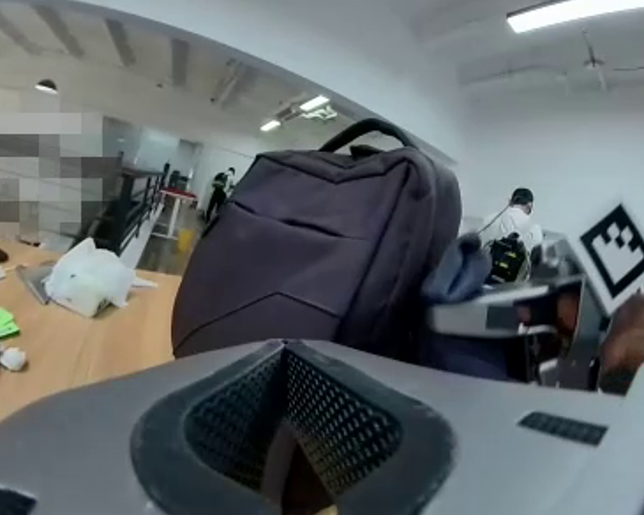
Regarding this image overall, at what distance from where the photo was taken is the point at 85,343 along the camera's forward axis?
0.341m

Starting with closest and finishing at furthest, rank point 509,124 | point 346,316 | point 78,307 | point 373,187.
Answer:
point 346,316
point 373,187
point 78,307
point 509,124

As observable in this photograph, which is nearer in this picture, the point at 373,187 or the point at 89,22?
the point at 373,187

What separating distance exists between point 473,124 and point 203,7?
3.481 m

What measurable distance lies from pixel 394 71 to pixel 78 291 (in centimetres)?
311.4

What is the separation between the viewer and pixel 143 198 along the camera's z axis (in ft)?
9.095

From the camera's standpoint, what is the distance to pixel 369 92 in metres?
2.331

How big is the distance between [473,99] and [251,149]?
13.207ft

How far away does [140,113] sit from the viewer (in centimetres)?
378.4

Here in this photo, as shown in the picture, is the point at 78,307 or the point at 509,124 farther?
the point at 509,124

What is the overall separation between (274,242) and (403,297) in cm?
12.0

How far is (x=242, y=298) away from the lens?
23.7 centimetres

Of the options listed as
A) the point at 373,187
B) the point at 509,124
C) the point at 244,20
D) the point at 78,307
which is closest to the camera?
the point at 373,187

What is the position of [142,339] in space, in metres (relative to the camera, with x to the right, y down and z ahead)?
(-0.322, 0.163, 0.424)

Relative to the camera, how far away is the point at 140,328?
448mm

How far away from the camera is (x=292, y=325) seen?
20.3cm

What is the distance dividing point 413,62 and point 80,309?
3.428 m

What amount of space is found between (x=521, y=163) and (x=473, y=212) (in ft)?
2.724

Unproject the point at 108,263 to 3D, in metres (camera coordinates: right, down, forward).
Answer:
(-0.453, 0.029, 0.469)

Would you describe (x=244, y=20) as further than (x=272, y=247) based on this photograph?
Yes

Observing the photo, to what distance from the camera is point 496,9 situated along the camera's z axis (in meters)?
1.656

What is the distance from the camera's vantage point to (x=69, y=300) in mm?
383

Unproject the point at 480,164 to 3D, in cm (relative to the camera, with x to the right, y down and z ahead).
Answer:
(207.7, -111.5, 311.2)
